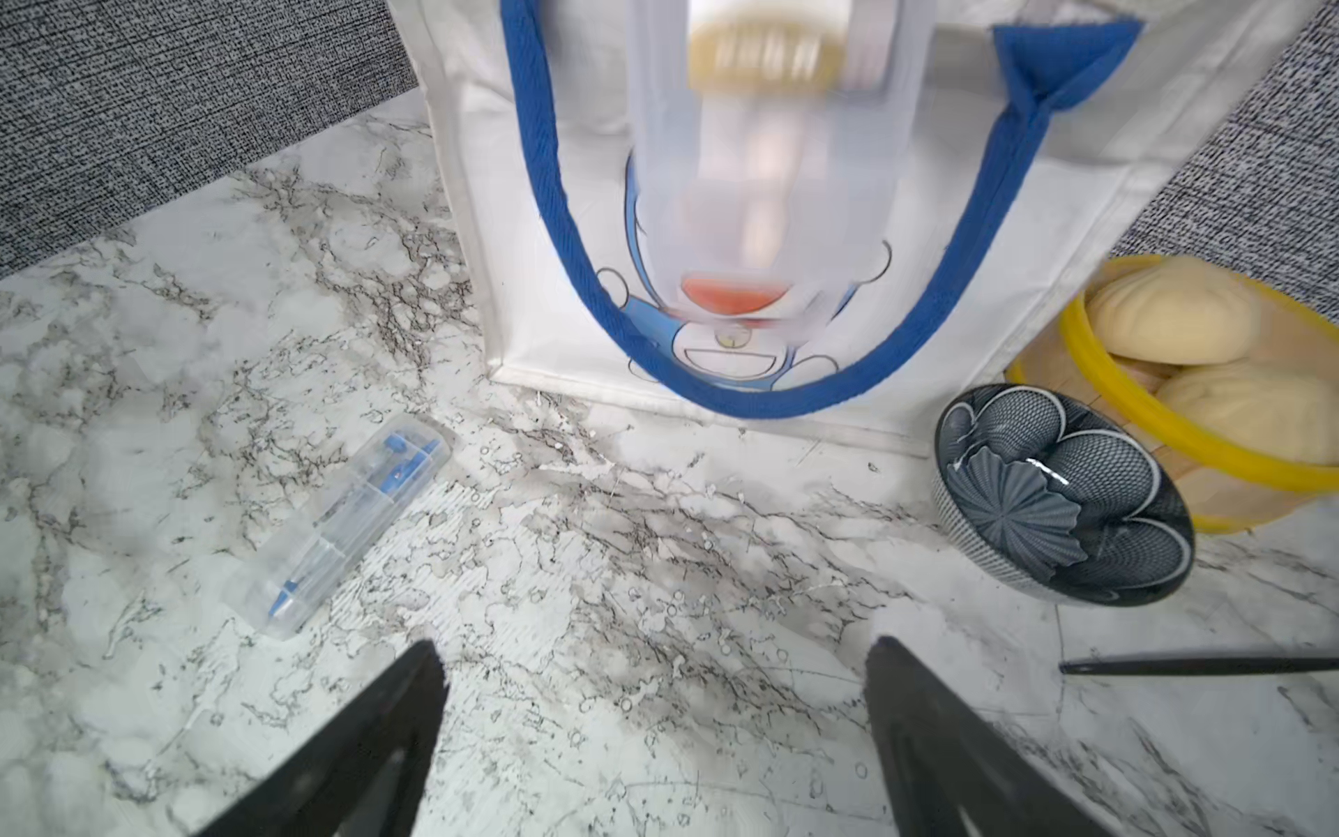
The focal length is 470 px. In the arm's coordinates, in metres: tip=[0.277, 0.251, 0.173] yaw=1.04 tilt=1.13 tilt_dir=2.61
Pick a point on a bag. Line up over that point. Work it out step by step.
Bag: pixel (522, 289)
Spot straight below the gripper: (651, 747)
Offset right in the picture ≈ -0.081 m
Offset up in the picture ≈ 0.204 m
Picture right, in the arm's axes = (cos(yaw), sin(yaw)) = (cos(1.04), sin(1.04)) = (0.506, 0.862)
Picture up, in the arm's axes = (-sin(yaw), cos(yaw)) = (-0.862, 0.506)
Move = offset right * picture right + offset up * picture up = -0.081 * (0.506, 0.862) + 0.204 * (-0.862, 0.506) = (-0.217, 0.033) m
Goal = tip + move = (0.277, 0.251) + (-0.217, 0.033) = (0.060, 0.284) m
Distance to move = sqrt((-0.217)^2 + 0.033^2) = 0.219 m
Lined up to begin with (within 0.02 m)? 0.219 >= 0.02, so no
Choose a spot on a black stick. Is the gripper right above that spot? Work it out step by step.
Black stick: pixel (1195, 664)
Spot straight below the gripper: (651, 747)
Offset right in the picture ≈ 0.281 m
Offset up in the picture ≈ 0.037 m
Picture right, in the arm's axes = (cos(yaw), sin(yaw)) = (cos(1.04), sin(1.04)) = (0.506, 0.862)
Picture up, in the arm's axes = (-sin(yaw), cos(yaw)) = (-0.862, 0.506)
Move = offset right * picture right + offset up * picture up = 0.281 * (0.506, 0.862) + 0.037 * (-0.862, 0.506) = (0.110, 0.261) m
Goal = tip + move = (0.277, 0.251) + (0.110, 0.261) = (0.387, 0.512) m
Distance to move = sqrt(0.110^2 + 0.261^2) = 0.283 m
Lined up (within 0.02 m)? 0.283 >= 0.02, so no
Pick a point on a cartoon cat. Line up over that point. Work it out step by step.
Cartoon cat: pixel (725, 356)
Spot straight below the gripper: (651, 747)
Offset right in the picture ≈ 0.040 m
Offset up in the picture ≈ 0.167 m
Picture right, in the arm's axes = (cos(yaw), sin(yaw)) = (cos(1.04), sin(1.04)) = (0.506, 0.862)
Picture up, in the arm's axes = (-sin(yaw), cos(yaw)) = (-0.862, 0.506)
Move = offset right * picture right + offset up * picture up = 0.040 * (0.506, 0.862) + 0.167 * (-0.862, 0.506) = (-0.124, 0.119) m
Goal = tip + move = (0.277, 0.251) + (-0.124, 0.119) = (0.153, 0.370) m
Distance to move = sqrt((-0.124)^2 + 0.119^2) = 0.172 m
Lined up to begin with (within 0.02 m)? 0.172 >= 0.02, so no
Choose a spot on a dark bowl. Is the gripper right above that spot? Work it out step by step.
Dark bowl: pixel (1058, 500)
Spot straight below the gripper: (651, 747)
Offset right in the picture ≈ 0.234 m
Offset up in the picture ≈ 0.112 m
Picture right, in the arm's axes = (cos(yaw), sin(yaw)) = (cos(1.04), sin(1.04)) = (0.506, 0.862)
Picture up, in the arm's axes = (-sin(yaw), cos(yaw)) = (-0.862, 0.506)
Move = offset right * picture right + offset up * picture up = 0.234 * (0.506, 0.862) + 0.112 * (-0.862, 0.506) = (0.022, 0.258) m
Goal = tip + move = (0.277, 0.251) + (0.022, 0.258) = (0.299, 0.509) m
Distance to move = sqrt(0.022^2 + 0.258^2) = 0.259 m
Lined up (within 0.02 m)? 0.259 >= 0.02, so no
